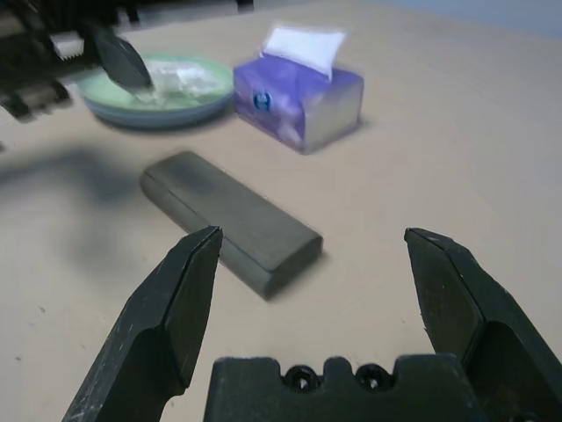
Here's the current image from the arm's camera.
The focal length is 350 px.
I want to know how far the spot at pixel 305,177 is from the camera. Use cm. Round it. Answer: Around 33 centimetres
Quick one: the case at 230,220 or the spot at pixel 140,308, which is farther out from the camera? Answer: The case at 230,220
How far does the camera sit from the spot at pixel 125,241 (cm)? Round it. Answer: Around 25 centimetres
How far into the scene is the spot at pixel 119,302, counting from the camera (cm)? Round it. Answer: Around 21 centimetres
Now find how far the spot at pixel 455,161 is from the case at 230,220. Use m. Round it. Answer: Around 0.26 metres
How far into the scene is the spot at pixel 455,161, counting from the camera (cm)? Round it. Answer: Around 36 centimetres
